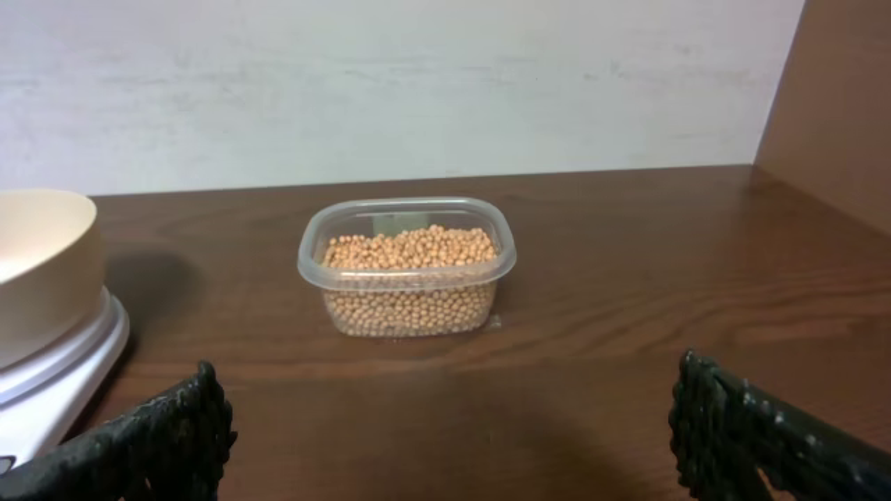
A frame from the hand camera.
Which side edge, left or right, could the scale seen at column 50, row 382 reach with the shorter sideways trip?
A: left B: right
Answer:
A
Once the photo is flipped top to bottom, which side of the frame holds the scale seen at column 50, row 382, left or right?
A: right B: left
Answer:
B
